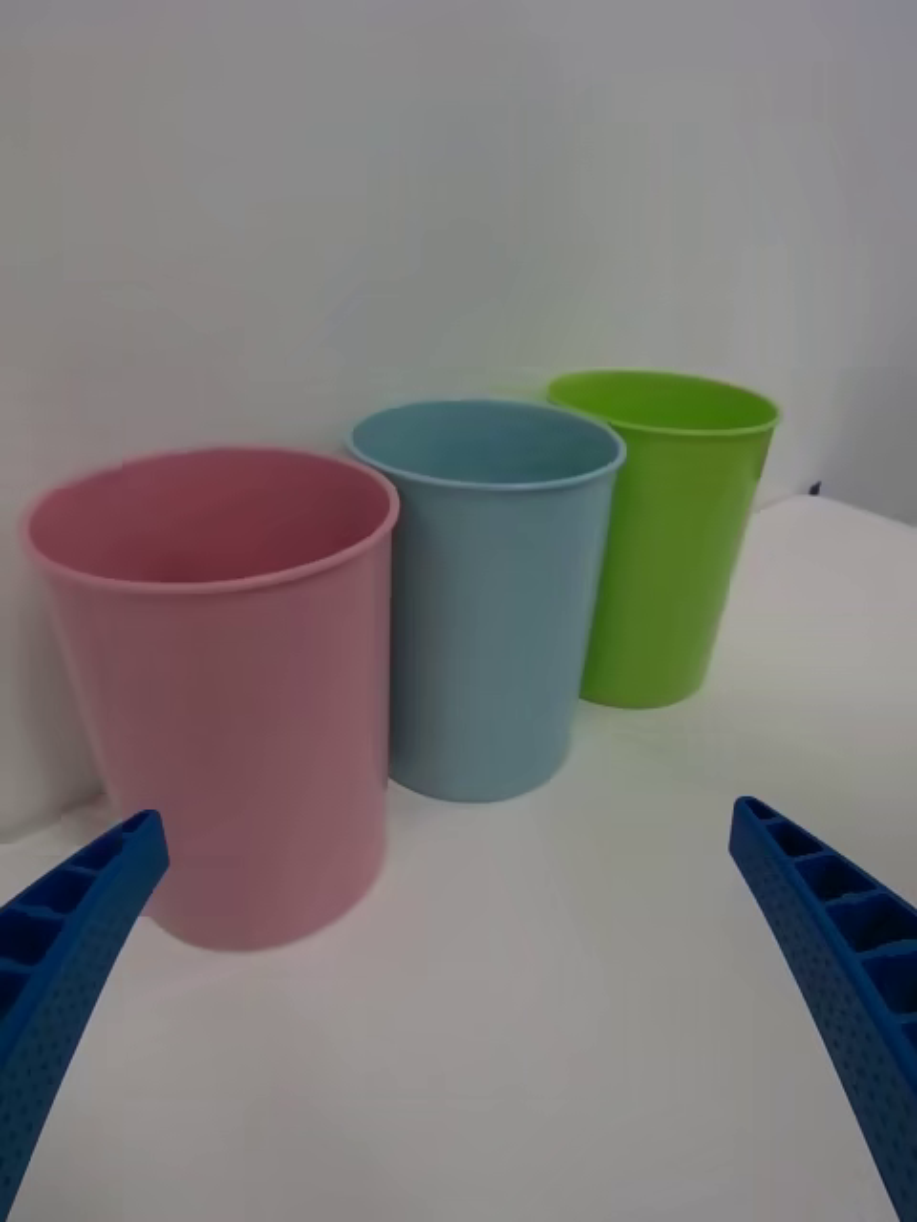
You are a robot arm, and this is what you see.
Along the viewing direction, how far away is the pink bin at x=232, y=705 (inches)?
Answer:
12.3
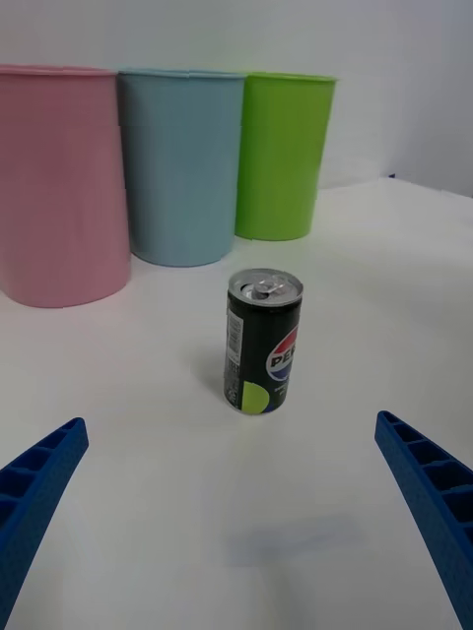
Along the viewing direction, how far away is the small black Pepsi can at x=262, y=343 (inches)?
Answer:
10.4
